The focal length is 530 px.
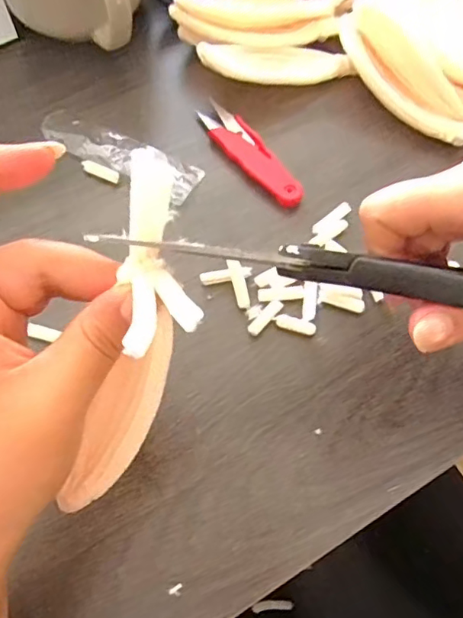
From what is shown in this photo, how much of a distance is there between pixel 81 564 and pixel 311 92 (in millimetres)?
349

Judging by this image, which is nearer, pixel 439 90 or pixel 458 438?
pixel 458 438

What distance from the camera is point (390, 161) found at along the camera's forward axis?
1.241 ft

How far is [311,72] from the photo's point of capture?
40.5cm

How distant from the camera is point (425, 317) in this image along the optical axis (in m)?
0.201

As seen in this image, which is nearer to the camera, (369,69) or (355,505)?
(355,505)

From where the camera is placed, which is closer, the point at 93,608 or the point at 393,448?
the point at 93,608

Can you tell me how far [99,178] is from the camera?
1.201 feet

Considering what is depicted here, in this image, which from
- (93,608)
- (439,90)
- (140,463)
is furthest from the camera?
(439,90)

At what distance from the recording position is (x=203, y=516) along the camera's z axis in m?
0.270

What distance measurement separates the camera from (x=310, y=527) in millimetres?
270

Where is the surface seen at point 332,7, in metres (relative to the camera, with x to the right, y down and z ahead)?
(0.076, -0.226, 0.418)

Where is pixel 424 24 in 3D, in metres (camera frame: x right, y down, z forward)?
(0.131, -0.192, 0.378)

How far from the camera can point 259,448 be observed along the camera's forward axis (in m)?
0.287

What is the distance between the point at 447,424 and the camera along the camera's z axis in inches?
11.71

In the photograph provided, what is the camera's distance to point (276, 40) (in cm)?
41.0

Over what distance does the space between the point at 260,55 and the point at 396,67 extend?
9.7 cm

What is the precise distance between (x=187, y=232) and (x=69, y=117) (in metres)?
0.127

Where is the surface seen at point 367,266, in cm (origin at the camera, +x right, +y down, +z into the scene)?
(5.1, -1.6, 20.4)

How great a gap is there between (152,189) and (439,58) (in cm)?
27.4

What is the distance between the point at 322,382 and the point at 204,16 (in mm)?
278

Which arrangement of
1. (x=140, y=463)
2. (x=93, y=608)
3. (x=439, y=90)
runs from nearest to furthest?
(x=93, y=608)
(x=140, y=463)
(x=439, y=90)
